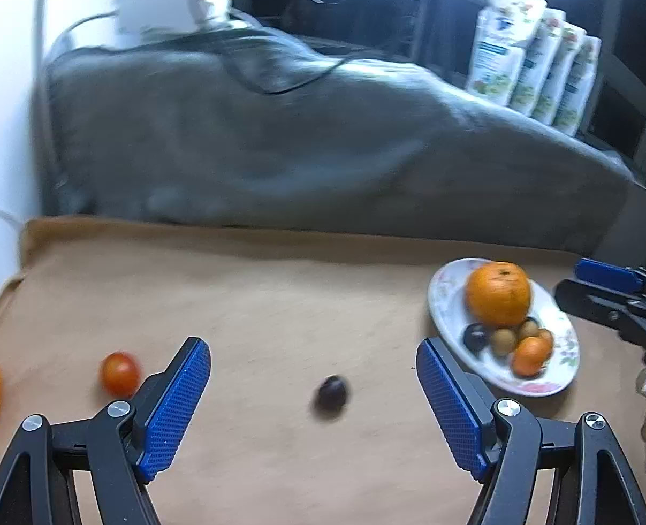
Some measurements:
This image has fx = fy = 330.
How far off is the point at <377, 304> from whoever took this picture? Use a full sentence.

From where the picture was taken, the point at <377, 304> is about 0.309 m away.

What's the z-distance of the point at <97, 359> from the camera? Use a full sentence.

Relative to the camera, the point at <97, 359> sits at a depth of 0.204 m.

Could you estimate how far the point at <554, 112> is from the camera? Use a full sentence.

The point at <554, 112> sits 0.479 m from the camera.

